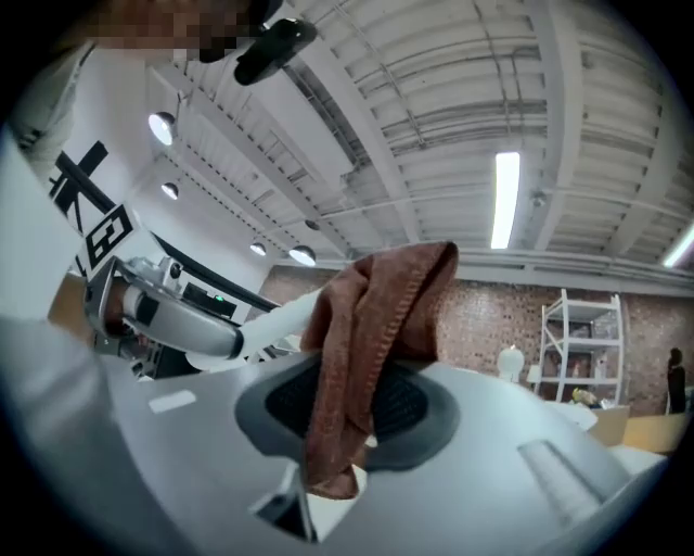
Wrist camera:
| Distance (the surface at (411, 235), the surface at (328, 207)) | 1.68m |
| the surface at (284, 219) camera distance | 4.10m |
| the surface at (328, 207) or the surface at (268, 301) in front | the surface at (268, 301) |
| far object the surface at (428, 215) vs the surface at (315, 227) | the surface at (315, 227) |
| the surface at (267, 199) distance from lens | 3.49m |
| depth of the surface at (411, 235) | 2.47m |
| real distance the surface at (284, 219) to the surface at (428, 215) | 3.49m |
